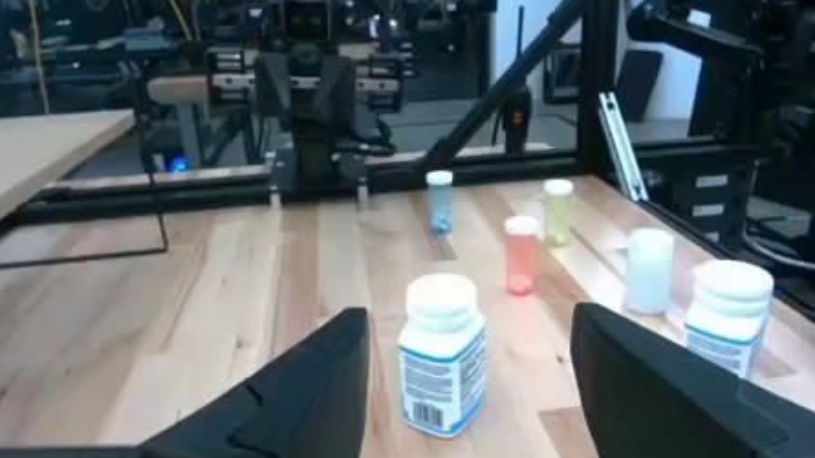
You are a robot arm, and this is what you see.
What depth would a depth sensor at the camera report for the white bottle at column 442, row 334 in centimeters?
31.9 cm

What vertical jog, in the end effector's frame, puts the fingertips in line with the white bottle at column 442, row 334 in centimeters?
down by 10.6 cm

